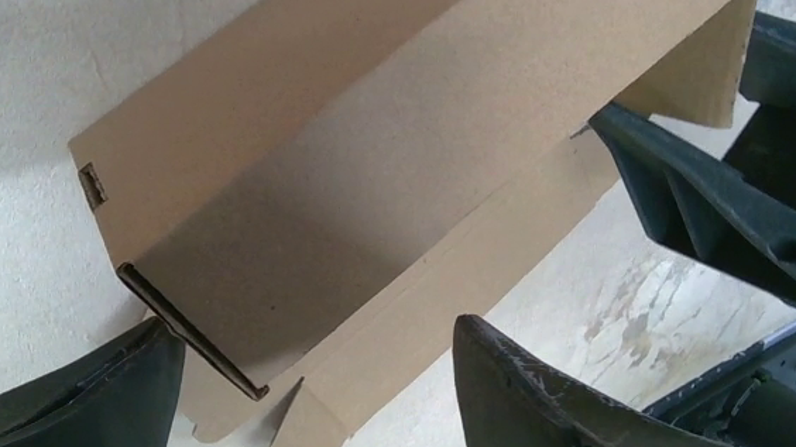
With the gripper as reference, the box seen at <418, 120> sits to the right.
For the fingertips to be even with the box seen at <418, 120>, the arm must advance 2.6 cm.
